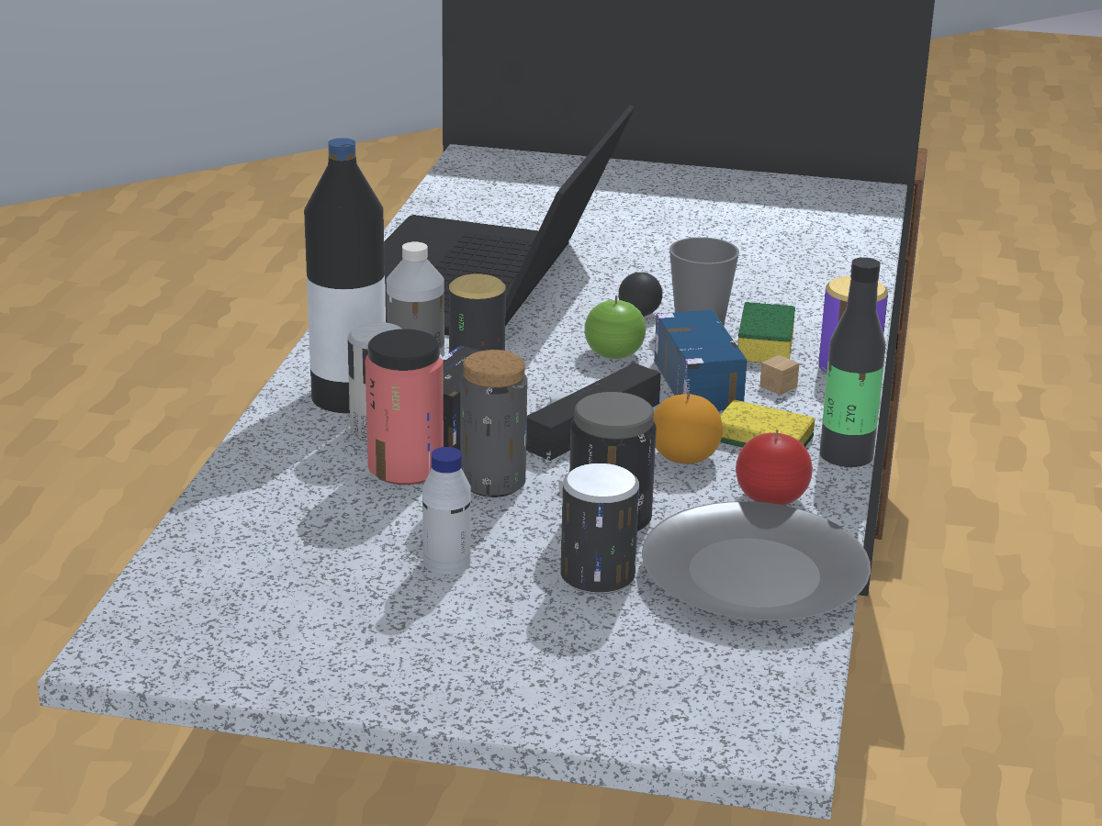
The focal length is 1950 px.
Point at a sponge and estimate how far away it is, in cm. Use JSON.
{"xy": [762, 421], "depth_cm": 218.1}
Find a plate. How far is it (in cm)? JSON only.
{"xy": [756, 561], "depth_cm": 195.3}
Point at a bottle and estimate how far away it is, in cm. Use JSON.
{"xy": [854, 373], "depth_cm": 209.0}
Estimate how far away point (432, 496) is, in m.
1.89
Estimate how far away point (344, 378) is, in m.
2.21
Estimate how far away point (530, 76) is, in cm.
298.7
